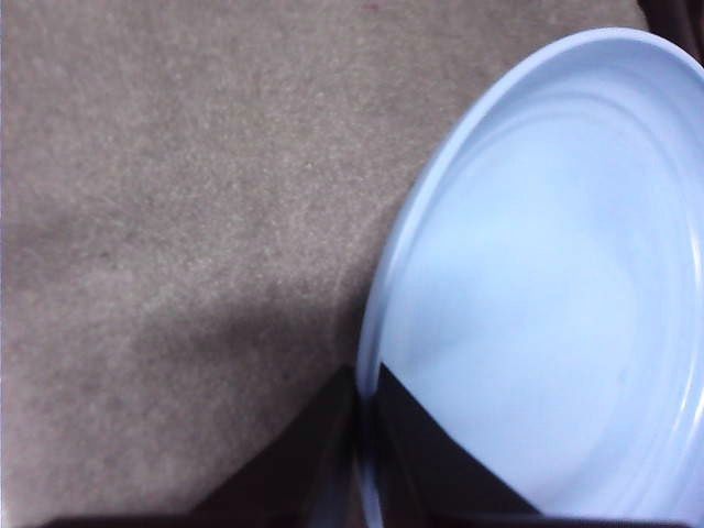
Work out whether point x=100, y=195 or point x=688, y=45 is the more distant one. point x=688, y=45
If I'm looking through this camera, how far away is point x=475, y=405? 14.4 centimeters
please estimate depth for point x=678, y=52 14.4 centimeters
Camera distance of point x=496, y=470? 14.7 centimeters
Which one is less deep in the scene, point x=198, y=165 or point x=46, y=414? point x=46, y=414
